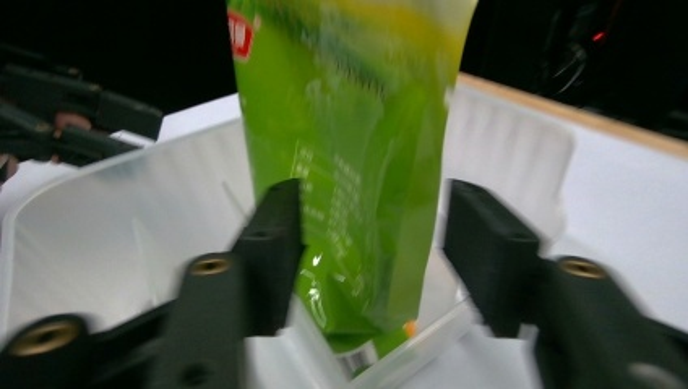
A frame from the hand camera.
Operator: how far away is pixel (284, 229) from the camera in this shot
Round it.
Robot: It's about 8 cm away.
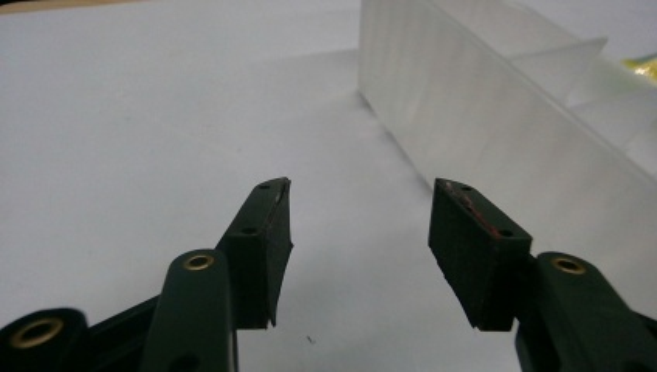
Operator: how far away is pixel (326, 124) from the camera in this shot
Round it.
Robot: It's about 25 cm away.
